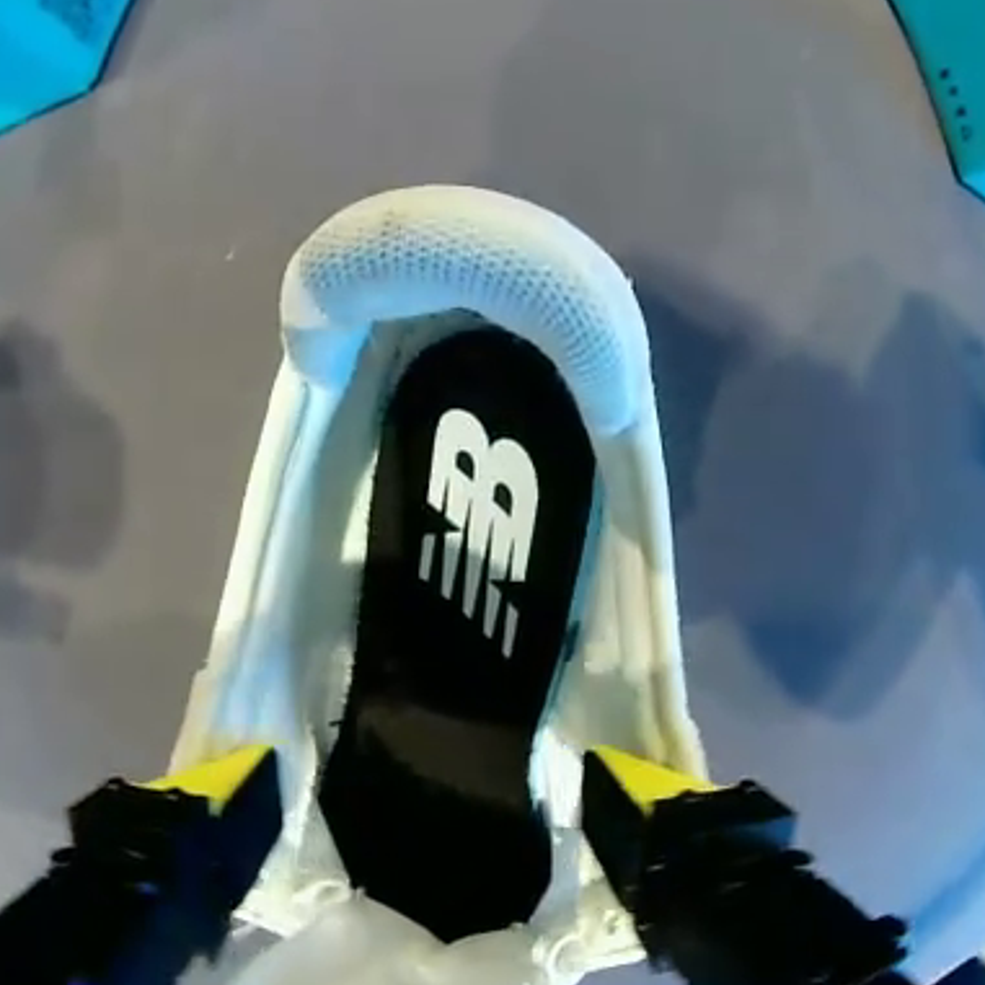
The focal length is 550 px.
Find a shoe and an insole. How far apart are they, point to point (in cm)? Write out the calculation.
Shoe: at (445, 616), depth: about 14.0 cm
Insole: at (482, 500), depth: about 12.9 cm
Offset across the image: about 3.0 cm
Depth offset = 14.0 - 12.9 = 1.1 cm
Distance = sqrt(offset across the image^2 + depth offset^2) = sqrt(3.0^2 + 1.1^2) = 3.2 cm
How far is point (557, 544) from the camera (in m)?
0.12
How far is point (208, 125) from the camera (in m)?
0.14
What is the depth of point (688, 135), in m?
0.14
